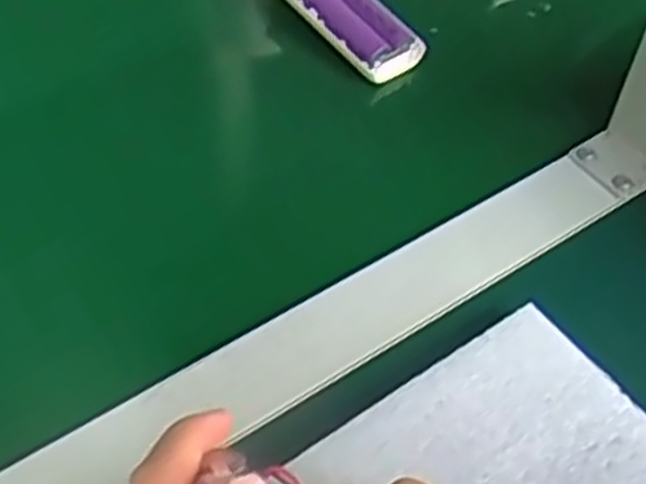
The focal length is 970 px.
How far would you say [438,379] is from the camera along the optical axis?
0.419m

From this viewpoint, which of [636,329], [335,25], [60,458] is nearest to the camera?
[60,458]

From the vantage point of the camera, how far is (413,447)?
15.52 inches

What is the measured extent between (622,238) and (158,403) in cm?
24.6

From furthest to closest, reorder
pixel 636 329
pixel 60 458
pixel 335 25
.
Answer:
pixel 335 25 → pixel 636 329 → pixel 60 458

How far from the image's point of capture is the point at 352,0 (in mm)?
562

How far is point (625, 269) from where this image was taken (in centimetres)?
49.0

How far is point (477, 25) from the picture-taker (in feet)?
2.161

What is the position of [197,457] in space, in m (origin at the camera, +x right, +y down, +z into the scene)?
(-0.039, 0.066, 0.303)

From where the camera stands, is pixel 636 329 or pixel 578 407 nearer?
pixel 578 407

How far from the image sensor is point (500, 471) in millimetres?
393

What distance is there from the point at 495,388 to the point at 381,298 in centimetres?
7.3

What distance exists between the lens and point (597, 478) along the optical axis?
0.395 metres

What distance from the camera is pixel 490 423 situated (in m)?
0.404

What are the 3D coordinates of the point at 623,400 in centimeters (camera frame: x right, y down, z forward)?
(12.5, 6.5, 41.5)

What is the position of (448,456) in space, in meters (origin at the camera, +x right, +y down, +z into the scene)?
(0.050, 0.084, 0.395)

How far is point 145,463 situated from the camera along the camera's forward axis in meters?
0.299

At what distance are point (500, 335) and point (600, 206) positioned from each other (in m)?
0.112

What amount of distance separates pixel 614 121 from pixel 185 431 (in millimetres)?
320

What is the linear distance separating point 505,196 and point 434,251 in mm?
56

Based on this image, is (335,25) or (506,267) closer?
(506,267)

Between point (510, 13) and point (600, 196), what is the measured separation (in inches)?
7.11
